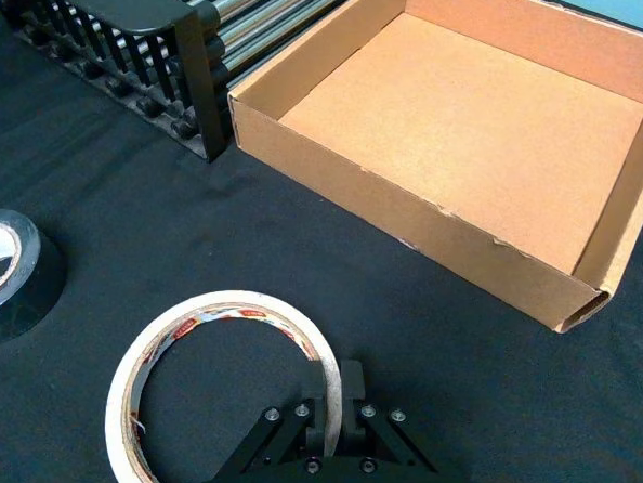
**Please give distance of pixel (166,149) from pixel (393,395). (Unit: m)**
0.189

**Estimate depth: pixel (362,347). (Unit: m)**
0.190

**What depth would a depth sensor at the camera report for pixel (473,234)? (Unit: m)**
0.186

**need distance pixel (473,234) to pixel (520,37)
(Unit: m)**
0.201

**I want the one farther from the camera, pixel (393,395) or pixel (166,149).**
pixel (166,149)

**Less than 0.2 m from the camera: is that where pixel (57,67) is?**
no

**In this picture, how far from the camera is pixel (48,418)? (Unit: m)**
0.172

